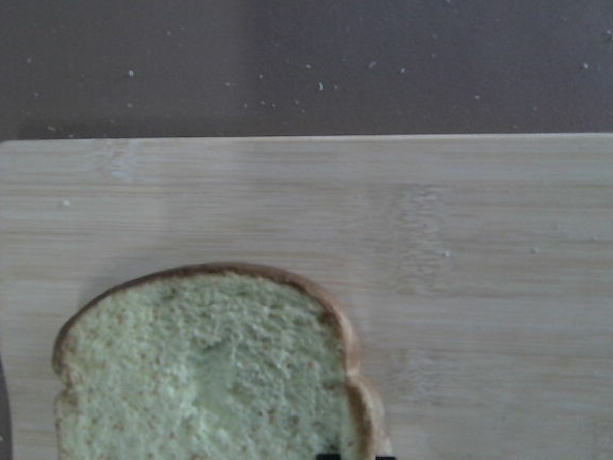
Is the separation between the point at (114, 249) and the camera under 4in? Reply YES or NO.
NO
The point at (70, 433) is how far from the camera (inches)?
6.6in
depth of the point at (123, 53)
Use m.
0.196m
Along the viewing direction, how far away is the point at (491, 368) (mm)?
166mm
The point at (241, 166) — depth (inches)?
6.9in
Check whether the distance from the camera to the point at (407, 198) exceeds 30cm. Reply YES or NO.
NO
